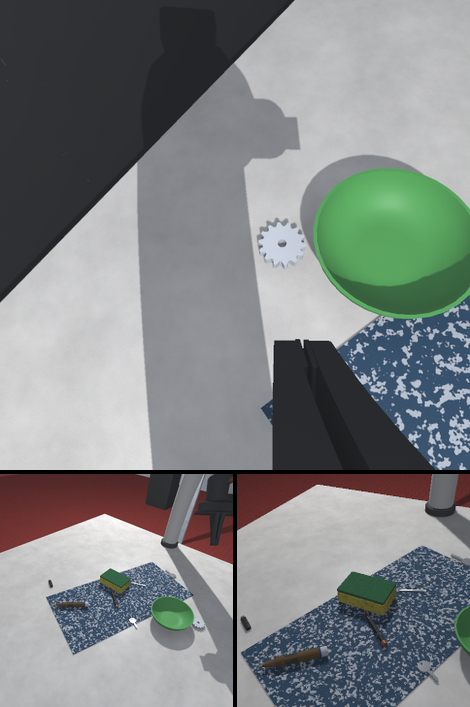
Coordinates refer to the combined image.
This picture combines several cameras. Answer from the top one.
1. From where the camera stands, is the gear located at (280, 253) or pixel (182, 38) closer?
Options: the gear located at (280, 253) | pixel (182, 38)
the gear located at (280, 253)
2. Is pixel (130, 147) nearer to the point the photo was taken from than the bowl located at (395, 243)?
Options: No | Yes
No
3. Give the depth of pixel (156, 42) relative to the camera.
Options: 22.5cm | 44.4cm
44.4cm
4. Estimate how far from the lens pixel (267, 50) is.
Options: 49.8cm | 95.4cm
49.8cm
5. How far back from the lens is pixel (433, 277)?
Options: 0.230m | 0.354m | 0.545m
0.354m
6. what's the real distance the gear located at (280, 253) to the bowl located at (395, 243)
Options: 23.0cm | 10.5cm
10.5cm
